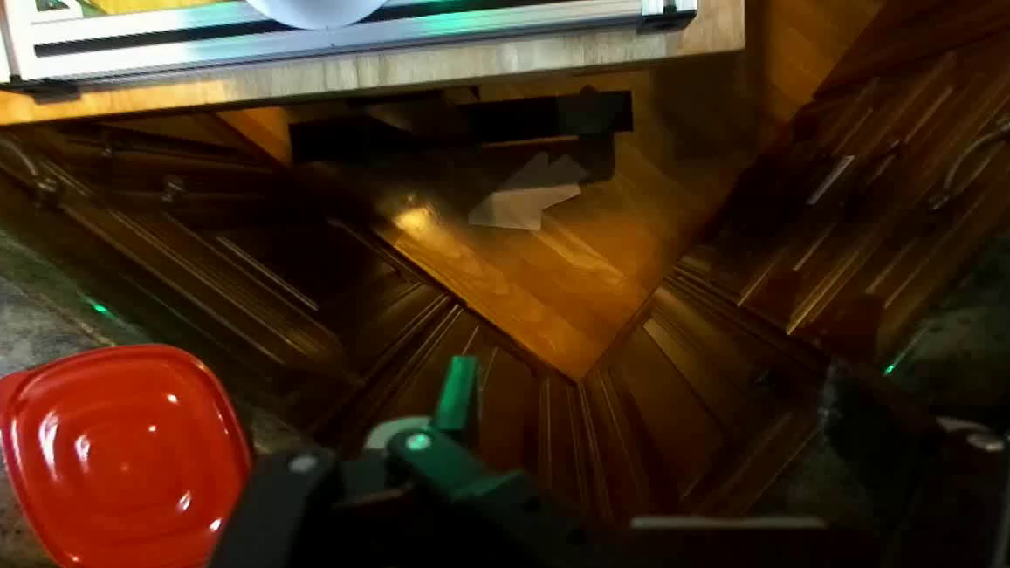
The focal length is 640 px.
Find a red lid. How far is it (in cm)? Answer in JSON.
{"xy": [126, 443], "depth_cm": 41.8}
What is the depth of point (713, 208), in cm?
116.3
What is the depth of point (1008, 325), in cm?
35.6
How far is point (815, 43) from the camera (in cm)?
109.9
